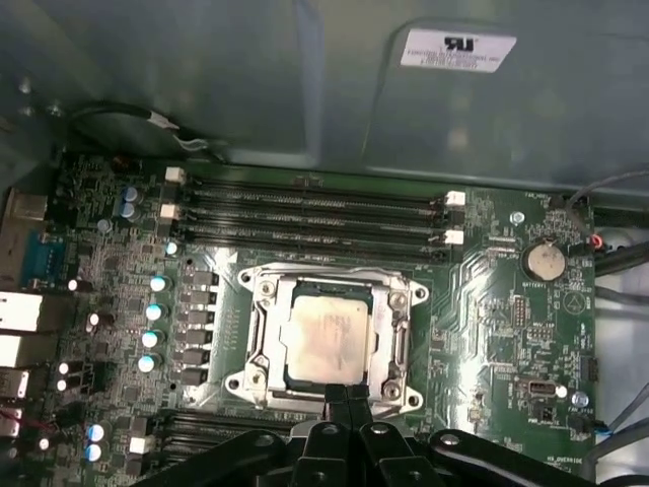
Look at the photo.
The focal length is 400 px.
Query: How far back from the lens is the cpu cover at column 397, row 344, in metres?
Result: Looks like 0.21 metres.
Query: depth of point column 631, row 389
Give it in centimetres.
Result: It's roughly 22 centimetres from the lens.
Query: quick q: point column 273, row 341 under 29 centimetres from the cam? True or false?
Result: True
